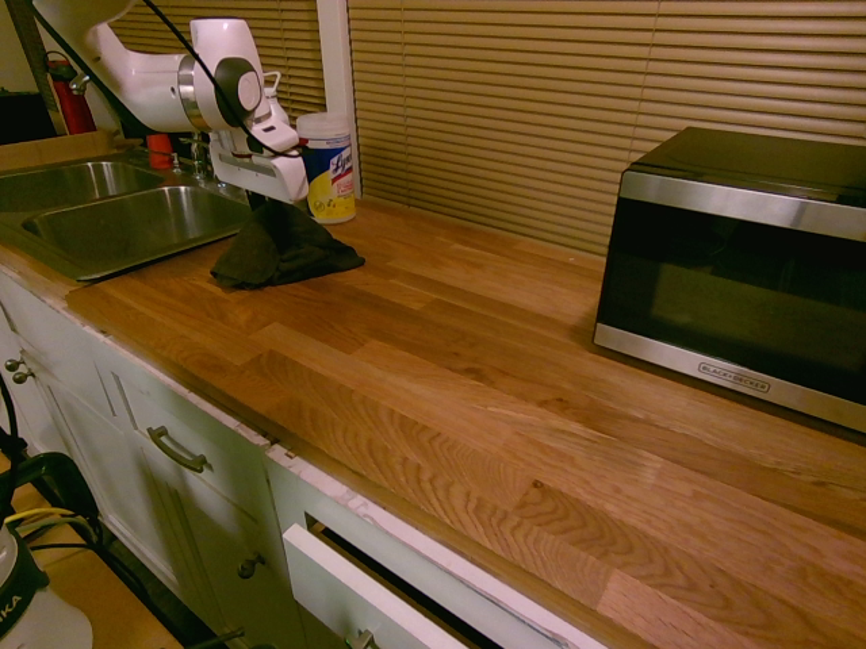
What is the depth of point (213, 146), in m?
0.873
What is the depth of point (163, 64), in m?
0.670
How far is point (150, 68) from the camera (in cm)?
66.9
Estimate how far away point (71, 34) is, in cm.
55.1
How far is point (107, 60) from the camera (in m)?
0.614
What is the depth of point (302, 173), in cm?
81.8
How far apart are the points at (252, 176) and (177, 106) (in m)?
0.183
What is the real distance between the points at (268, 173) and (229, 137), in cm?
7.3
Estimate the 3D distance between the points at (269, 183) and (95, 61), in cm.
27.2
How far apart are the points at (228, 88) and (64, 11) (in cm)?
18.8
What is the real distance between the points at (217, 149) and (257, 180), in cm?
9.7
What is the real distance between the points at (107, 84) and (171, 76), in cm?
7.2
